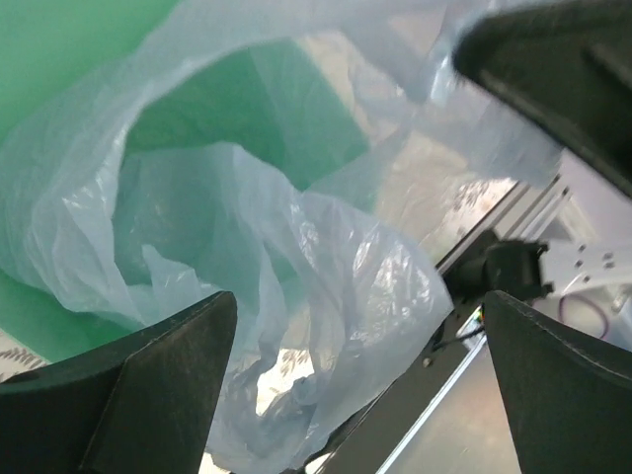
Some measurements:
The off-center distance of the trash bin at <27, 44> from the gripper centerline is 18.4 centimetres to the left.
